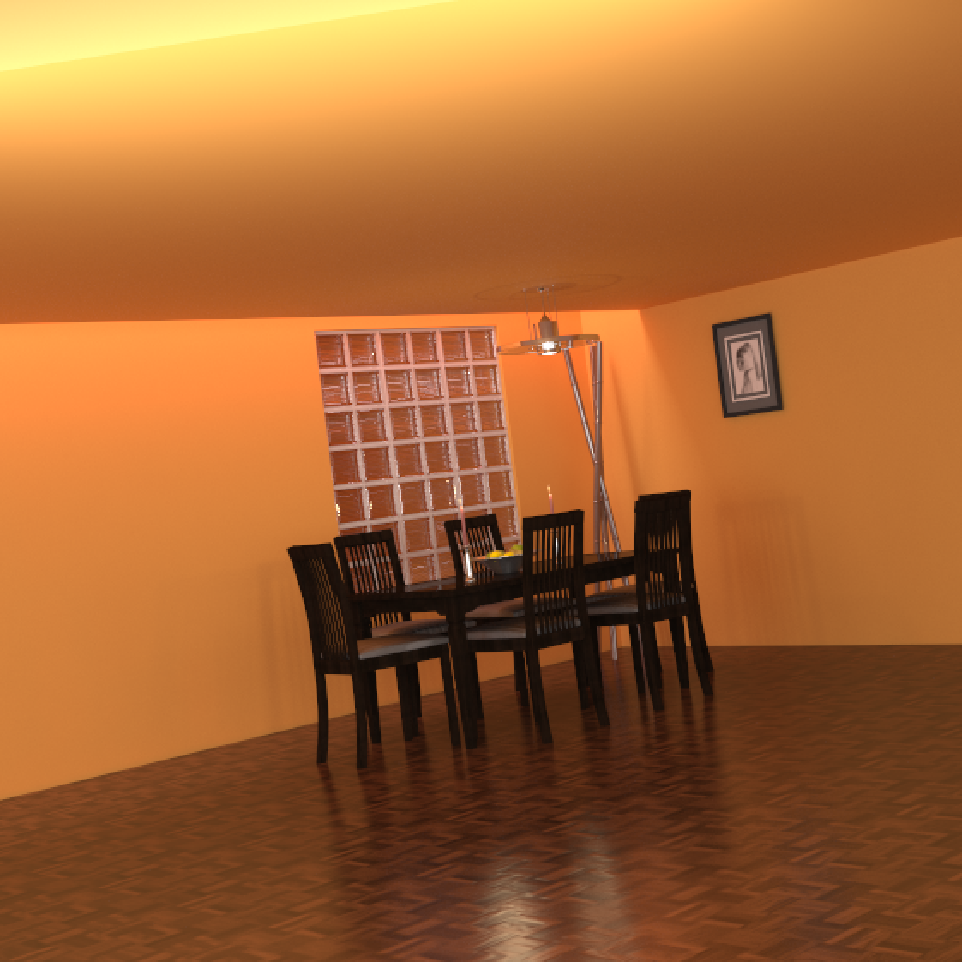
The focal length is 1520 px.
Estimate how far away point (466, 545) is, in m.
5.79
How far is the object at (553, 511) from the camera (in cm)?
625.7
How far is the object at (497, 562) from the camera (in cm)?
605.5
